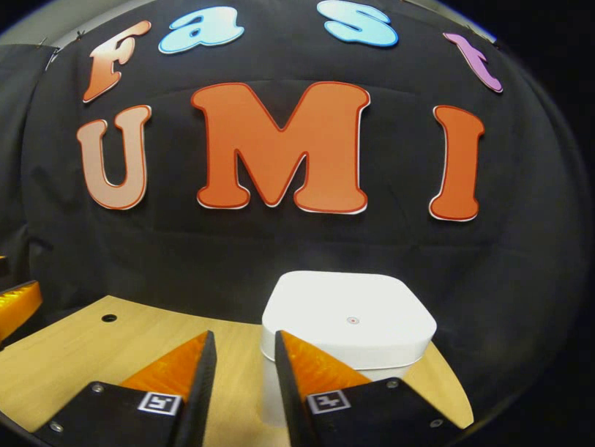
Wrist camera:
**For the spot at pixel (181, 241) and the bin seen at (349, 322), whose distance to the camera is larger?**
the spot at pixel (181, 241)

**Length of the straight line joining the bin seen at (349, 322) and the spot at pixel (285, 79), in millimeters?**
457 millimetres

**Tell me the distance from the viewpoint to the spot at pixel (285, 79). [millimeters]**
373 millimetres

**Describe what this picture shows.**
A gripper with orange and black fingers is in front of a white container on a wooden surface, with colourful letters spelling "Fast UMI" on a black cloth behind.

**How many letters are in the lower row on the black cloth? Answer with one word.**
Three

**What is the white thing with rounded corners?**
A white box or container

